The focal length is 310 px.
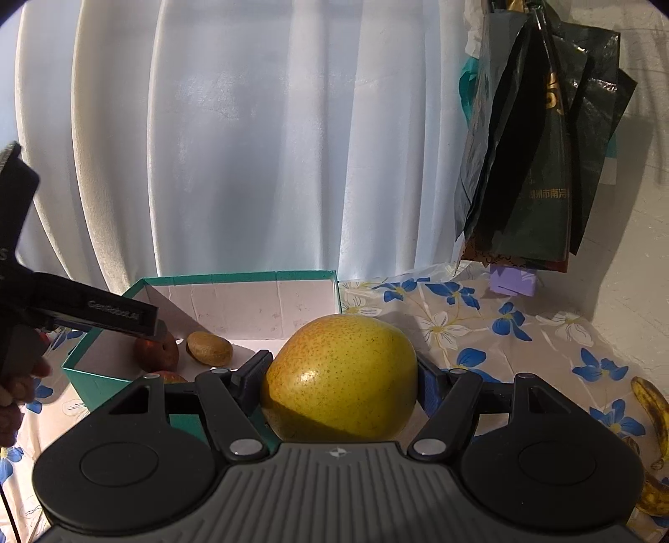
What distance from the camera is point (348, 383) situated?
9.6cm

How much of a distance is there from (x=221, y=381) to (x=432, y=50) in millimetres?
568

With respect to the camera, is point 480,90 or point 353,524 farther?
point 480,90

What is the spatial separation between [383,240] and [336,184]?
0.136 metres

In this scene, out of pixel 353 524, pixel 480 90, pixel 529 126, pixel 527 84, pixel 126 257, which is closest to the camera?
pixel 353 524

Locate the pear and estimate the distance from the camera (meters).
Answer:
(341,376), 0.097 meters

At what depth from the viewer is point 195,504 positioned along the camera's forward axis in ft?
0.123

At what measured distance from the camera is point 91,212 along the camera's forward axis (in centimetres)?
40.6

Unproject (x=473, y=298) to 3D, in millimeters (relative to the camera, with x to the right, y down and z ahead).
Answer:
(250, 31, 537)

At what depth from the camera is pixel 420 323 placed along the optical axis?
47.3 cm

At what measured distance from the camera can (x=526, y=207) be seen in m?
0.328

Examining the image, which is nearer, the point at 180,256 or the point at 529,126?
the point at 529,126

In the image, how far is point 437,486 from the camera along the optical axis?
0.044m

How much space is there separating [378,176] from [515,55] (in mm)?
319

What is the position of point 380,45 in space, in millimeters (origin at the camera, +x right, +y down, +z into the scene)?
(70, -390, 402)

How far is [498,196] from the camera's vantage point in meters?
0.348

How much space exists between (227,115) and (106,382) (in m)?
0.410

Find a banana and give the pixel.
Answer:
(654, 417)

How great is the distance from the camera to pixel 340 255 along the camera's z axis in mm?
588
